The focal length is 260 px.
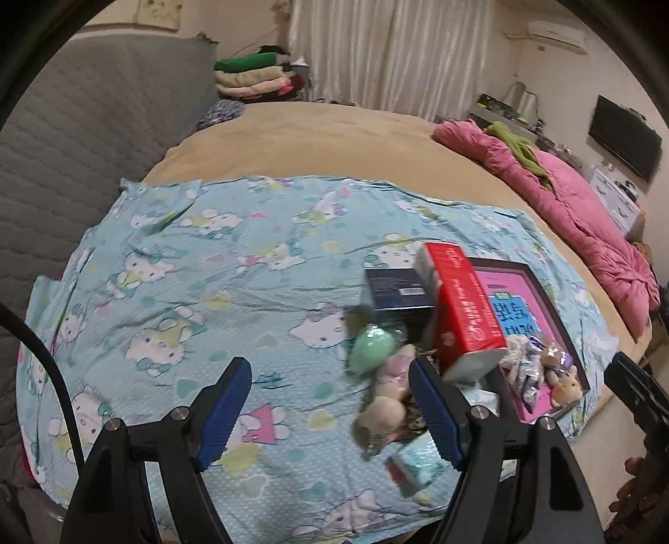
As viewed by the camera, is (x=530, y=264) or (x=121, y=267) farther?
(x=530, y=264)

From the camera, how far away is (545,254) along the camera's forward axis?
50.7 centimetres

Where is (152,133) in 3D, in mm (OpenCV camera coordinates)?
(-621, -551, 594)

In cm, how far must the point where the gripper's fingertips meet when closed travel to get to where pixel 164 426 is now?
8.7

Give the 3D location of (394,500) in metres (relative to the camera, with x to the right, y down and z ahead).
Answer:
(0.065, 0.216, 0.196)

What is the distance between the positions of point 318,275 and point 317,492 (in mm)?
294

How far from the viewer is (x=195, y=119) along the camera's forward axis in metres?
0.907

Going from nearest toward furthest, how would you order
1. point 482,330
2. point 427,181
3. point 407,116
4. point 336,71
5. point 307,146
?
point 482,330, point 427,181, point 307,146, point 407,116, point 336,71

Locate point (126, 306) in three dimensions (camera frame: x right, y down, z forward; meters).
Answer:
(-0.304, 0.021, 0.289)

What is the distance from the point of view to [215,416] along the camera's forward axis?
0.075 metres

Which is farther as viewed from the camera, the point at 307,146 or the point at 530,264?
the point at 307,146

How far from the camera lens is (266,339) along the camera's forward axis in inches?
12.13

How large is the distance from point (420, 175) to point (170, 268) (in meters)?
0.709

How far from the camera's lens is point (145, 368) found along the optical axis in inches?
9.67

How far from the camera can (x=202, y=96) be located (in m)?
0.943

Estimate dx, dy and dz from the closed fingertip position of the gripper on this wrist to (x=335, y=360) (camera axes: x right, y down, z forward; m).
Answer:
(0.005, 0.047, 0.171)

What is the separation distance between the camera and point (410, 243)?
46.8 centimetres

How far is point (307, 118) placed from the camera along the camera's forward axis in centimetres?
101.7

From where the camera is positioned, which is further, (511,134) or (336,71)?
(336,71)

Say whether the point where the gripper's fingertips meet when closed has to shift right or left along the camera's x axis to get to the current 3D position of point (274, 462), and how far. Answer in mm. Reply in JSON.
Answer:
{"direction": "left", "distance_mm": 58}

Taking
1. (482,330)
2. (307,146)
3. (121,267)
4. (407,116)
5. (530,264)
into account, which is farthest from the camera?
(407,116)

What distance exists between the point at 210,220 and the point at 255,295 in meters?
0.217

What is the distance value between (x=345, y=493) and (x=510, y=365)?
0.266 meters

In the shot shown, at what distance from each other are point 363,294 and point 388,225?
0.227 meters

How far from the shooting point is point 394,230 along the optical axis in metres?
0.489

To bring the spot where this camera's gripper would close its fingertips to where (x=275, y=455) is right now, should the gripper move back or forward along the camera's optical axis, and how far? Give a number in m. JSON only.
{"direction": "forward", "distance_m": 0.088}

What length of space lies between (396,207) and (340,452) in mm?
498
